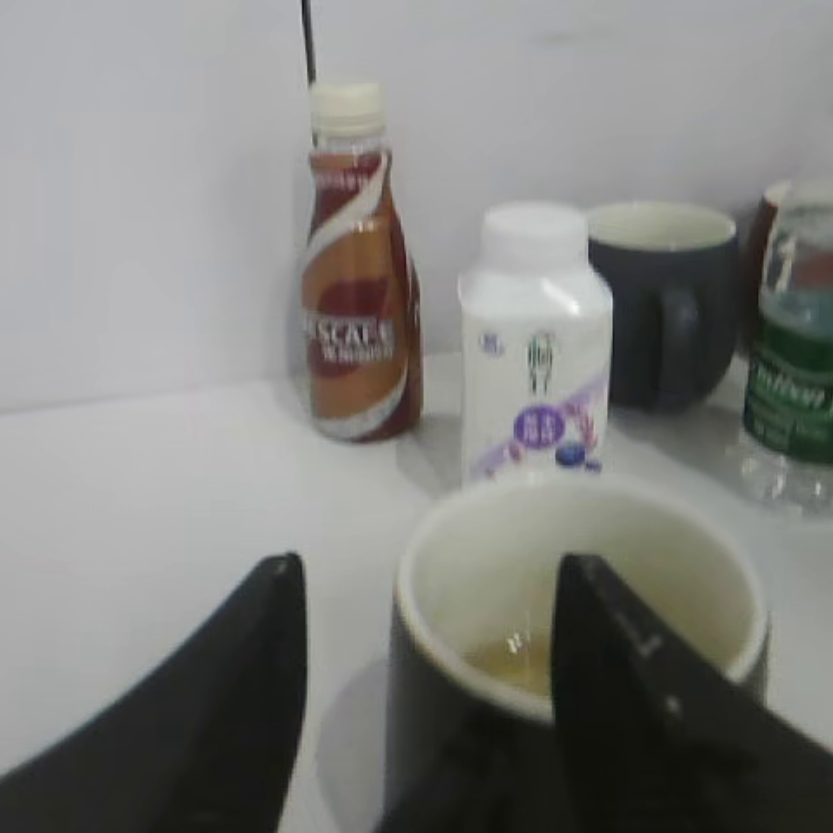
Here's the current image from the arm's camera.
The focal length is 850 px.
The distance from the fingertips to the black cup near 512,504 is 9.8 centimeters.
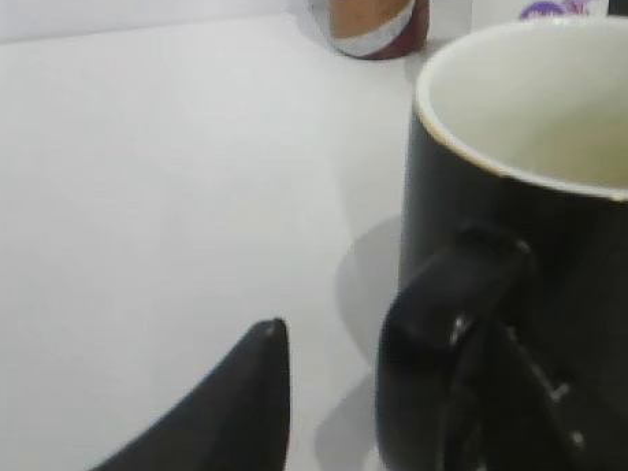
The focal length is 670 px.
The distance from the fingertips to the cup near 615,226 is 4.9 centimeters.
